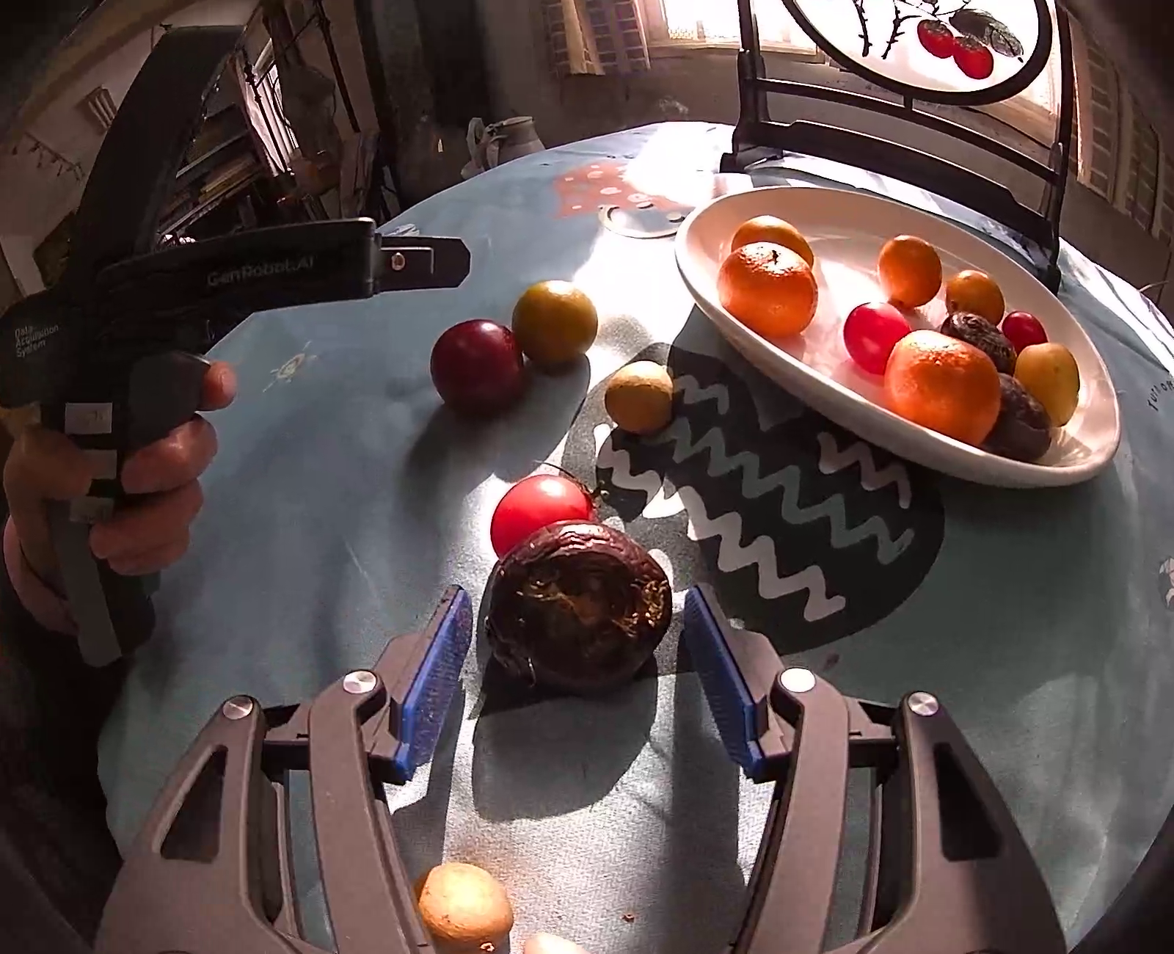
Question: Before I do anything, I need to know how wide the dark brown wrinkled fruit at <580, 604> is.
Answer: 4.4cm.

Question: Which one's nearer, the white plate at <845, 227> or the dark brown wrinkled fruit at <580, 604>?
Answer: The dark brown wrinkled fruit.

